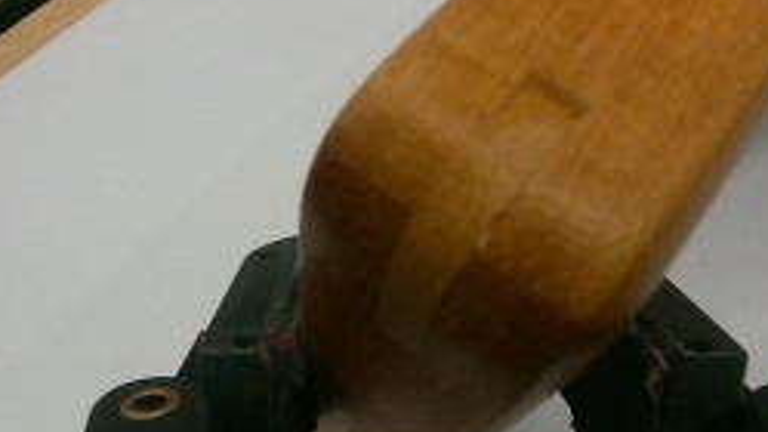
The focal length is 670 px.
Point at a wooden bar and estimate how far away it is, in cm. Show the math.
Position in the image: (525, 165)
Endpoints: (398, 48), (683, 238)
Size in the image = √((683 - 398)² + (238 - 48)²) = 343 px
Real size ≈ 2.8 cm
Distance from the camera = focal length · real size / size in the image = 670 · 2.8 / 343 = 5.5 cm
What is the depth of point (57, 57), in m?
0.315
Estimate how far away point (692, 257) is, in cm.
16.7
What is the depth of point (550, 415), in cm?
15.1
